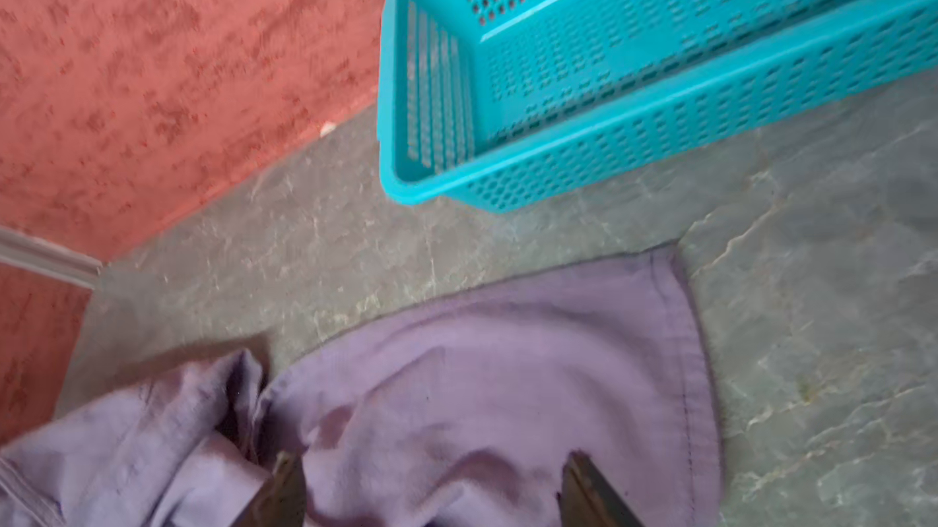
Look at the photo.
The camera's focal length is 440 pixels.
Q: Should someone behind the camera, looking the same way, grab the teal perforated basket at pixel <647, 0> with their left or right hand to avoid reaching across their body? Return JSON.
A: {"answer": "right"}
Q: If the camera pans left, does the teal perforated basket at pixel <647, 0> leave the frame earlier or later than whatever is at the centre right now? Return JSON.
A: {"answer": "earlier"}
